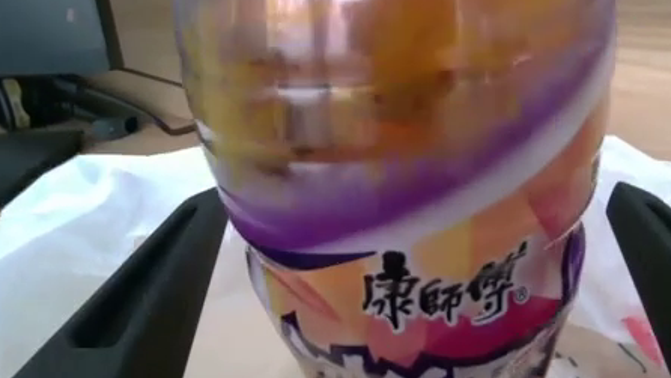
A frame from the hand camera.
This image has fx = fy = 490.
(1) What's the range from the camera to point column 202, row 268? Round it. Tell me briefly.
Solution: 4 in.
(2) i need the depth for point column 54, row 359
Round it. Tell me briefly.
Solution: 3 in from the camera.
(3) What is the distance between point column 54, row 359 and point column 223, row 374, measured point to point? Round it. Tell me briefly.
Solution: About 5 in, straight-line.
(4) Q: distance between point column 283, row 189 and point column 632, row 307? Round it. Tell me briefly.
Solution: My estimate is 7 in.
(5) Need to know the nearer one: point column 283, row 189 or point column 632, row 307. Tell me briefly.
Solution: Point column 283, row 189, by the look of it.
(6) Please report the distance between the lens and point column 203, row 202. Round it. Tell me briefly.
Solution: That's 5 in.
